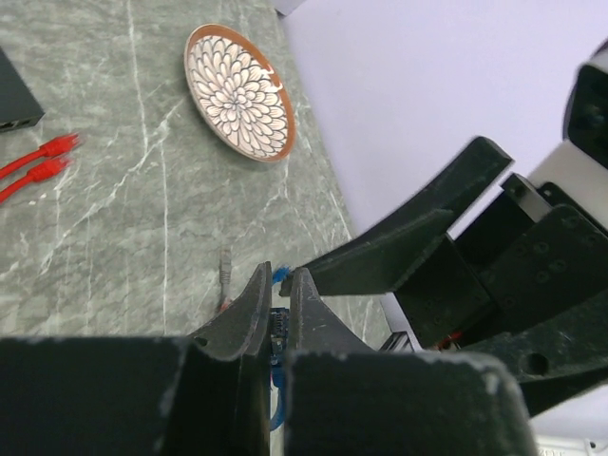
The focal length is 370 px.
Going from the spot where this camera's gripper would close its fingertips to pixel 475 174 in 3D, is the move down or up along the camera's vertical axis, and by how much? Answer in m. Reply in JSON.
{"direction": "up", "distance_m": 0.044}

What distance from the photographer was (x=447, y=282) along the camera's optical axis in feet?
0.626

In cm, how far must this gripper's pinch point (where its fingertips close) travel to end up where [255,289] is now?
3.7

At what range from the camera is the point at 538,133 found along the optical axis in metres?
0.588

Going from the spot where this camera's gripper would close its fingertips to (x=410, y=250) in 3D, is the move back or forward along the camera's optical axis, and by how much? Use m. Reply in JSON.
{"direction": "forward", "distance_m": 0.040}

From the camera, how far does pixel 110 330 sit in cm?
33.1

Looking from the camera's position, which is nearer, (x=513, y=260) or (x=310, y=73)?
(x=513, y=260)

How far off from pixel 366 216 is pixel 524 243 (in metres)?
0.620

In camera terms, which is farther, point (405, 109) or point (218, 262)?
point (405, 109)

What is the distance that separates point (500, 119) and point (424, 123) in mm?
125

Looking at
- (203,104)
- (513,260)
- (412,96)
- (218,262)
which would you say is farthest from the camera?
(412,96)

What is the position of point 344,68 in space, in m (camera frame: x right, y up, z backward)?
(0.083, 0.321, -0.735)

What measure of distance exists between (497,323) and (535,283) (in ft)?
0.089

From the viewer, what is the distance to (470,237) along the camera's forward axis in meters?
0.195

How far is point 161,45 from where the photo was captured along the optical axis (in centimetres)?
47.4

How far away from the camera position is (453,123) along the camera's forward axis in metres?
0.651

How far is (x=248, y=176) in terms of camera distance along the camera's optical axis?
21.10 inches

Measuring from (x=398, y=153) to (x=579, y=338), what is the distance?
626 millimetres

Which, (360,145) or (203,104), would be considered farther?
(360,145)

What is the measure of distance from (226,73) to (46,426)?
580mm

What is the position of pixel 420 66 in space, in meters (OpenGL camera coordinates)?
(0.210, 0.292, -0.659)

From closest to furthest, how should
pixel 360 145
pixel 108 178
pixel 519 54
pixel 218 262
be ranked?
pixel 108 178 < pixel 218 262 < pixel 519 54 < pixel 360 145

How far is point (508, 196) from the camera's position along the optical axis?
7.15 inches

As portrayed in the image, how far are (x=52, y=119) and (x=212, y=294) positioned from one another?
235mm

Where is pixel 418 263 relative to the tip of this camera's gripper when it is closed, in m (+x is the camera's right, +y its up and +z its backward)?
(0.069, 0.000, -0.053)

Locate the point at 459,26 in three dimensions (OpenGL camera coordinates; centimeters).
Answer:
(26.1, 34.1, -61.3)

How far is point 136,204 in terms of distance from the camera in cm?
38.5
